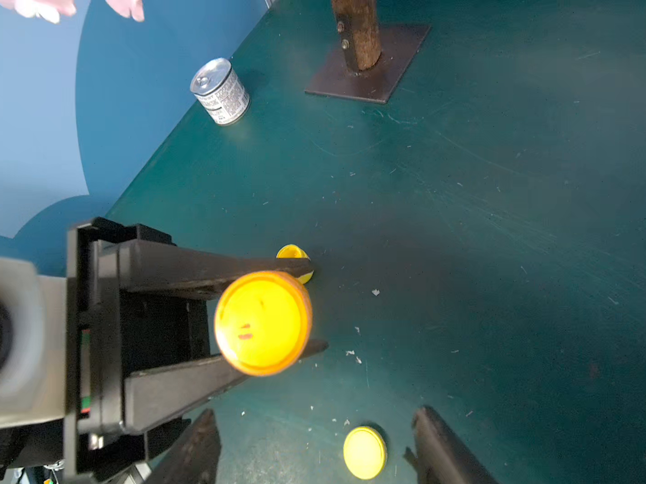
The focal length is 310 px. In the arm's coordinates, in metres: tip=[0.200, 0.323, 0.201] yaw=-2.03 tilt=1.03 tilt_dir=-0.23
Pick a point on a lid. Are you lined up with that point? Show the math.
Lid: at (262, 323)
Spot straight below the gripper: (395, 442)
Error right in the image: about -0.012 m
Error up in the image: about 0.029 m
Image right, in the arm's axes = (cos(yaw), sin(yaw)) = (cos(-2.03), sin(-2.03)) = (-0.443, -0.896)
Image up, in the arm's axes = (-sin(yaw), cos(yaw)) = (0.896, -0.443)
Move = error right * image right + error up * image up = -0.012 * (-0.443, -0.896) + 0.029 * (0.896, -0.443) = (0.031, -0.002) m
New position = tip + move = (0.200, 0.323) + (0.031, -0.002) = (0.231, 0.321) m
Distance to move = sqrt(0.031^2 + (-0.002)^2) = 0.031 m
Lined up (within 0.02 m)? 0.031 >= 0.02, so no
